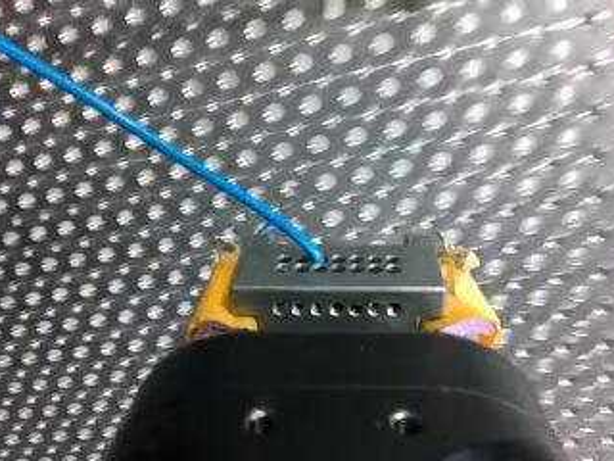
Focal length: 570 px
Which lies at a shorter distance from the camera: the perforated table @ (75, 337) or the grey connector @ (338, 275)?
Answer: grey connector
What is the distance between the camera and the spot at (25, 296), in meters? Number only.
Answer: 0.375
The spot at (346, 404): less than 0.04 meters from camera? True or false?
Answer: false
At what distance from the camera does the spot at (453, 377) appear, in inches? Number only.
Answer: 3.1
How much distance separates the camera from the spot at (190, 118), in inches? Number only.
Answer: 12.3
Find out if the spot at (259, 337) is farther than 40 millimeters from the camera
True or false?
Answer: true
